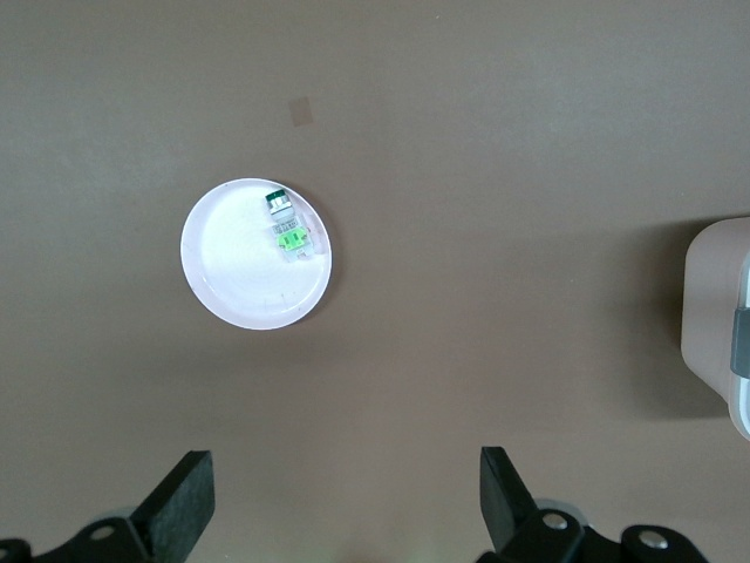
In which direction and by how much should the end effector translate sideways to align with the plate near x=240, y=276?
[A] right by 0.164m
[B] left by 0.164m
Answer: B
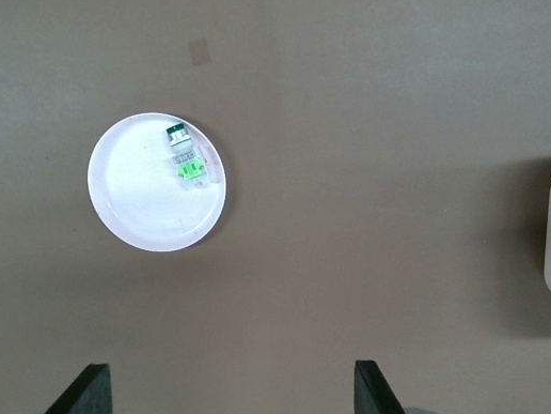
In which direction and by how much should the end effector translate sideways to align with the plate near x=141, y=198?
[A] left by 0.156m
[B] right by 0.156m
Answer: A
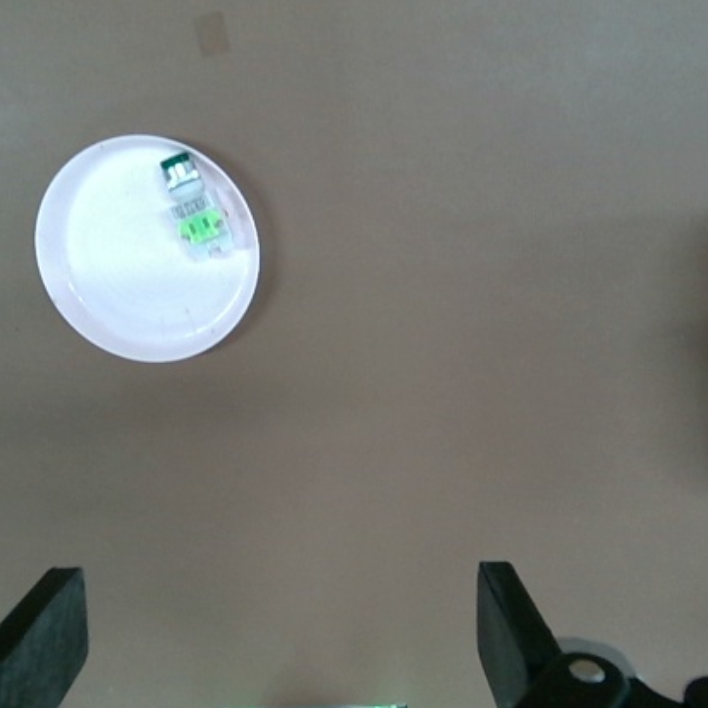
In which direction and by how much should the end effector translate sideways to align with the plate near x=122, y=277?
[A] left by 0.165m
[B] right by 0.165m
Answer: A
